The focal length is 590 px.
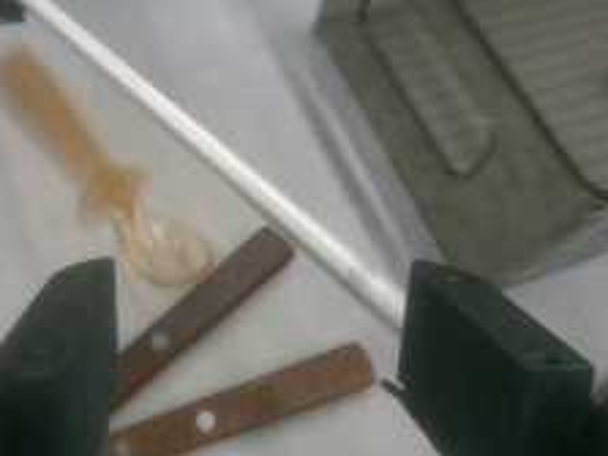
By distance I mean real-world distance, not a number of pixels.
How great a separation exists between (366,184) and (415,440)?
104mm

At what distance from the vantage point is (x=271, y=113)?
26.3 cm

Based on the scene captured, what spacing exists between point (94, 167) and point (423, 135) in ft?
0.414

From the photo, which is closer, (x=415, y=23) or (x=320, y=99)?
(x=415, y=23)

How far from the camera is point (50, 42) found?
0.254 metres

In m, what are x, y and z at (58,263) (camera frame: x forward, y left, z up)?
(0.208, 0.090, -0.013)

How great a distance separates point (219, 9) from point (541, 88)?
156mm

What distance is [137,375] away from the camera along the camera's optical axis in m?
0.187

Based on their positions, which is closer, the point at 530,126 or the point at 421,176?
the point at 530,126

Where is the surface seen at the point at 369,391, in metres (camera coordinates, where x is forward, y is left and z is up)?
(0.214, -0.023, -0.058)

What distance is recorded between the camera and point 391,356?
0.731ft

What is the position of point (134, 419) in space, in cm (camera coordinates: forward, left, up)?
(18.9, 5.6, -6.4)

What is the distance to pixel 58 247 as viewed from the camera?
21.1 cm

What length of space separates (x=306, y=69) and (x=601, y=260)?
0.486 ft

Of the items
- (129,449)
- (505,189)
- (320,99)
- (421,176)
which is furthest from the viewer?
(320,99)

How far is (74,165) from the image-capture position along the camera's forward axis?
0.749ft

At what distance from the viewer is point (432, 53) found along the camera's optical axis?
0.715 feet

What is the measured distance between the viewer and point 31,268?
204mm

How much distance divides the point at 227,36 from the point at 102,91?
6.6cm

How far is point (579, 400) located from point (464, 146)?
0.505 ft

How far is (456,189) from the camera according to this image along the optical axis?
0.227 meters

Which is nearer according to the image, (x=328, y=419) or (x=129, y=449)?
(x=129, y=449)

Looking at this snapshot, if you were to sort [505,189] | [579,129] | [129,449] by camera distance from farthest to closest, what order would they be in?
[579,129] > [505,189] > [129,449]
